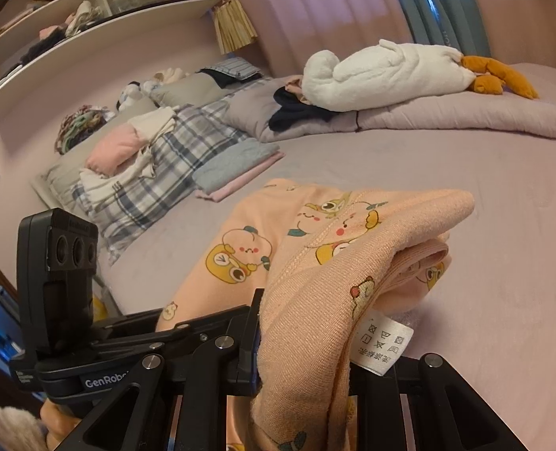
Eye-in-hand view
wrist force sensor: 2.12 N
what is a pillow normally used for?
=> Resting your head on while sleeping
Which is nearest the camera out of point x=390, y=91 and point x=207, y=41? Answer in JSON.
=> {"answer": "point x=390, y=91"}
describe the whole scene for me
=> A black gripper is in the foreground with a peach cartoon-print fabric item bunched up in front of a bed. The bed has a plain pale cover, with a big white plush toy, pillows and folded fabrics around its edges. A curved shelf with more stuff on it runs along the wall at upper left.
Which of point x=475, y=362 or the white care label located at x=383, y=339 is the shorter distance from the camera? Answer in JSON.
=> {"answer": "white care label located at x=383, y=339"}
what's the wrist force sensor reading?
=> 2.12 N
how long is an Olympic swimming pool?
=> 50 metres
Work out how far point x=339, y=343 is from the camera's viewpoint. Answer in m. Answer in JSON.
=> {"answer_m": 0.060}
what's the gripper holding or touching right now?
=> Peach fabric with cartoon prints
